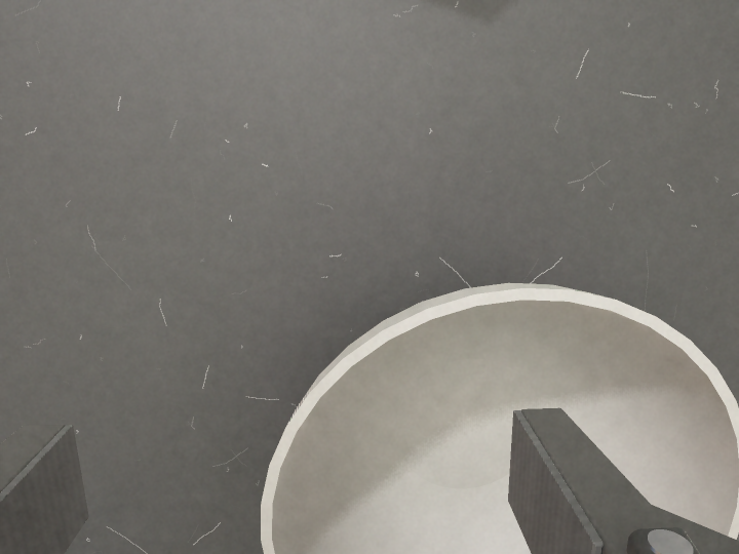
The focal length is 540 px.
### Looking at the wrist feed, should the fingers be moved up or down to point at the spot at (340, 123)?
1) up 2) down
1) up

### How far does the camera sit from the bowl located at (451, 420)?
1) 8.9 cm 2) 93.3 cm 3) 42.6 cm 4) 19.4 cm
4) 19.4 cm

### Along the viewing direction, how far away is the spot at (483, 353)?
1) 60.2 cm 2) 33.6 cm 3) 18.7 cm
3) 18.7 cm

